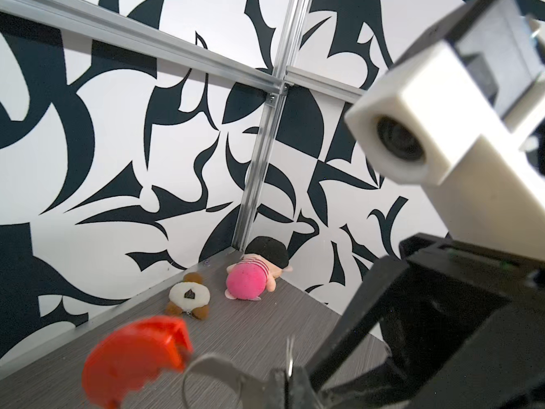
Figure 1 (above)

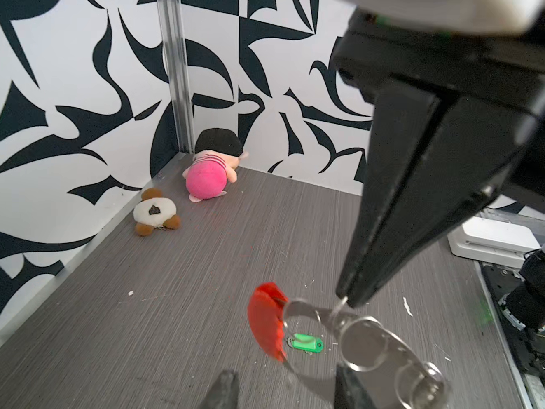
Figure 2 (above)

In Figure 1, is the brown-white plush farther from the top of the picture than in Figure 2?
yes

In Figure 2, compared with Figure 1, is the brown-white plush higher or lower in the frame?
higher

